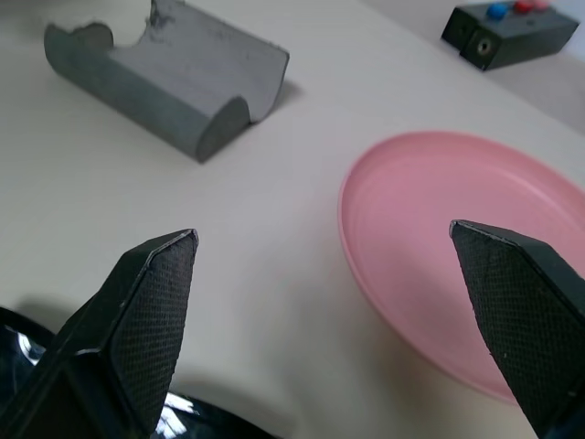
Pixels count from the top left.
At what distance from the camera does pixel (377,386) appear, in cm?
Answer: 16.9 cm.
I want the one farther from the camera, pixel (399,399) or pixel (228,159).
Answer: Pixel (228,159).
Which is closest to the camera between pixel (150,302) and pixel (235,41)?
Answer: Pixel (150,302).
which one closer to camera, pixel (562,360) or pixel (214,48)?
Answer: Pixel (562,360).
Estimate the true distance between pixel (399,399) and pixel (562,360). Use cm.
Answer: 11.8 cm.
